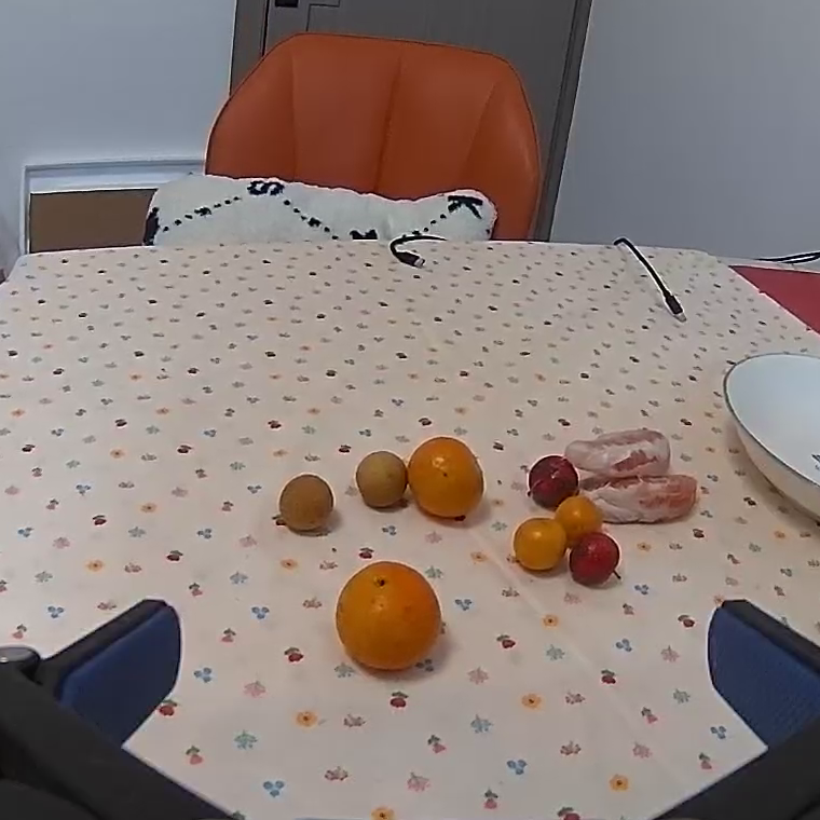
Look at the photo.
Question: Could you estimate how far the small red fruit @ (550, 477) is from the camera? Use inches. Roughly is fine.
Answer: 16 in, roughly.

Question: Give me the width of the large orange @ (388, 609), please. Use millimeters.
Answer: That'd be about 41 mm.

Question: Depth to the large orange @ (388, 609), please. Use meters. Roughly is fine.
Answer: That's 0.30 m.

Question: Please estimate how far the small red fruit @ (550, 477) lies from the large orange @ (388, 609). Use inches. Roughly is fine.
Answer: Approximately 6 in.

